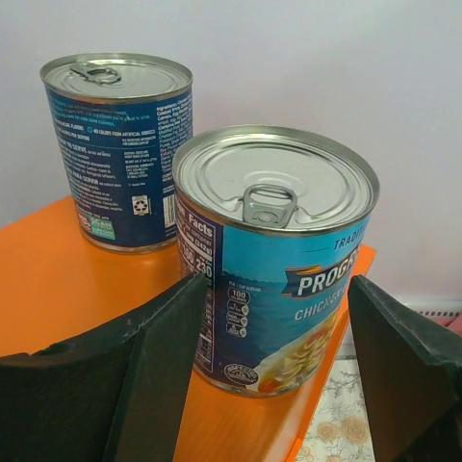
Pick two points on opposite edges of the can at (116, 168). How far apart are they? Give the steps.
Physical size ≈ 13.1 cm
Endpoints: (116, 53), (116, 250)
Size in the image = 250 - 53 = 197 px
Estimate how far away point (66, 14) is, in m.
0.311
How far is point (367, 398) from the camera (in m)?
0.117
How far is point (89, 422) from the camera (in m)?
0.065
